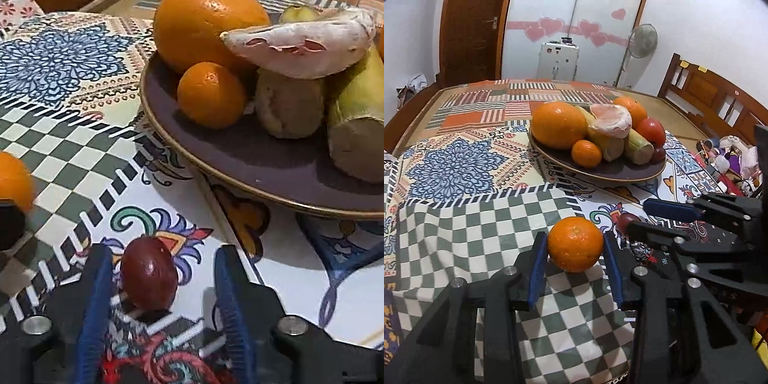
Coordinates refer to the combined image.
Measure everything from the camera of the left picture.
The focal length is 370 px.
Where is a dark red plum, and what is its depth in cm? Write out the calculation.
Location: (148, 271)
Edges: (149, 236), (149, 310)
Span in the image = 310 − 236 = 74 px
Physical span ≈ 2.7 cm
Depth = focal length × physical span ÷ span in the image = 370 × 2.7 ÷ 74 = 13.5 cm
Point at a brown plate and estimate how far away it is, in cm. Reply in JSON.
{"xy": [290, 201], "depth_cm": 12.5}
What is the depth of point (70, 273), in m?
0.142
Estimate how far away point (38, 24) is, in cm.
34.3
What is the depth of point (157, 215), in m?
0.160
